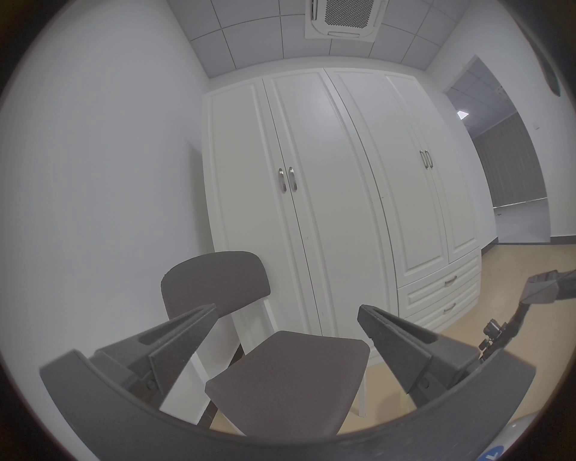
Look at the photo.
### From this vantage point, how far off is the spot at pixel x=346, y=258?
64.5 centimetres.

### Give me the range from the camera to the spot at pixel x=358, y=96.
66.9 centimetres.

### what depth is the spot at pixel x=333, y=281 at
64.3 centimetres.

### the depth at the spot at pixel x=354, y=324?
63.1 centimetres.

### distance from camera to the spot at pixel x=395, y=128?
65.5 centimetres.

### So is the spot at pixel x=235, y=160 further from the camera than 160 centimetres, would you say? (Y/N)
N.

